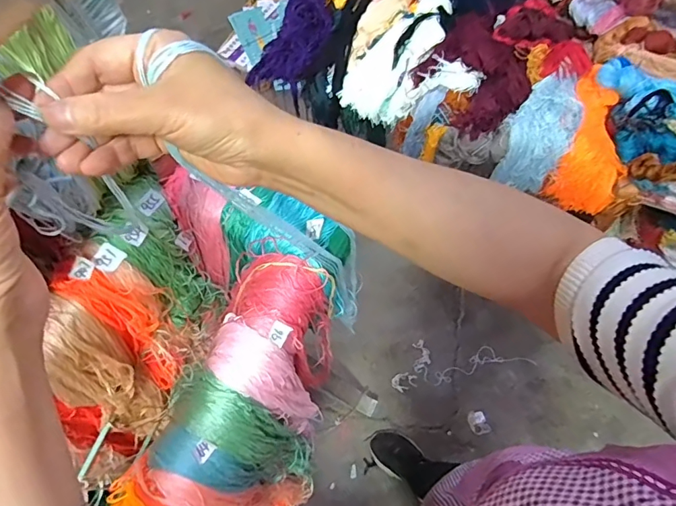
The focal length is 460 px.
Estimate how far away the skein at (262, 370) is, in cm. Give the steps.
Endpoints: (212, 347), (319, 412)
Real size ~ 13.8 cm
Apparent size = sqrt((319 - 212)**2 + (412 - 347)**2) = 125 px
Depth = focal length * real size / apparent size = 460 * 13.8 / 125 = 50.8 cm
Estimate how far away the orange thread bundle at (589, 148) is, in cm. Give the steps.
Endpoints: (600, 65), (555, 202)
Real size ~ 30.8 cm
Apparent size = sqrt((600 - 555)**2 + (202 - 65)**2) = 144 px
Depth = focal length * real size / apparent size = 460 * 30.8 / 144 = 98.4 cm
